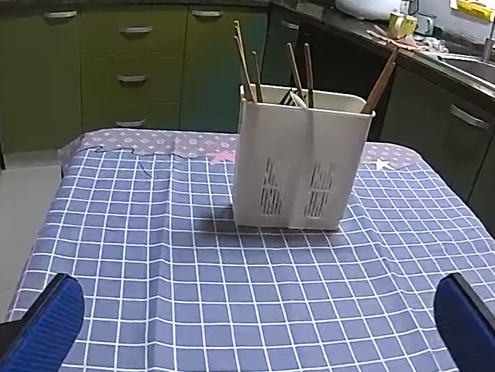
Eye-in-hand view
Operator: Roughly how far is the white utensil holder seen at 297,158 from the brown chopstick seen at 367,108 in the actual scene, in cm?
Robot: 9.6 cm
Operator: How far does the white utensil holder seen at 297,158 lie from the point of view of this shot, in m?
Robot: 0.472 m
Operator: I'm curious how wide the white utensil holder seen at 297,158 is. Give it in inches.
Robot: 5.5 in
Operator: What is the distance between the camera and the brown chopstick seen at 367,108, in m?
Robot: 0.465 m
